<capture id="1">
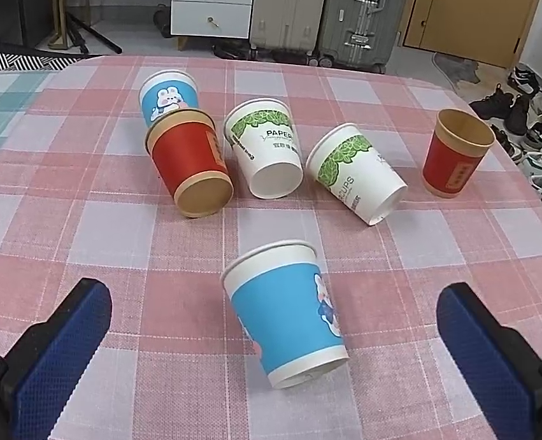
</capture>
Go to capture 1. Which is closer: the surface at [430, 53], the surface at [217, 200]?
the surface at [217, 200]
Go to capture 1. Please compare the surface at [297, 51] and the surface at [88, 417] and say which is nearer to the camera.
the surface at [88, 417]
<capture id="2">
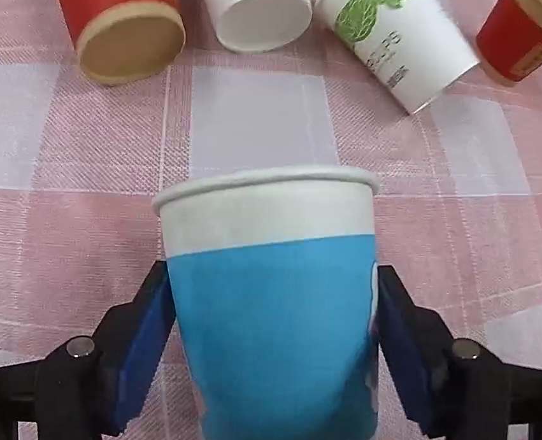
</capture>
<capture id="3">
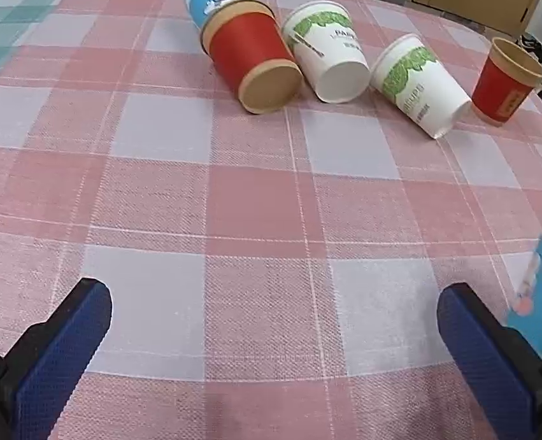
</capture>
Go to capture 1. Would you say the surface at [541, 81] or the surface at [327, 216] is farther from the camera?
the surface at [541, 81]
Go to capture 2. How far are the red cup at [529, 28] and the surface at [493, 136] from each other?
85 millimetres
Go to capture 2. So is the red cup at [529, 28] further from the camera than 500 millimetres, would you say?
no
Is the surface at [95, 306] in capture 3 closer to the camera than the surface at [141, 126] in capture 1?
yes
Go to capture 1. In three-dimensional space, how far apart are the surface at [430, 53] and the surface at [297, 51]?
1044 millimetres
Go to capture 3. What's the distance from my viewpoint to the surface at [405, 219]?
284 millimetres
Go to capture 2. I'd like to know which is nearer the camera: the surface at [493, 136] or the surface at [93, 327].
the surface at [93, 327]
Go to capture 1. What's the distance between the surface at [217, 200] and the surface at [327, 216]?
110 millimetres
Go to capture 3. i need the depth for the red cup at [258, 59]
287 millimetres
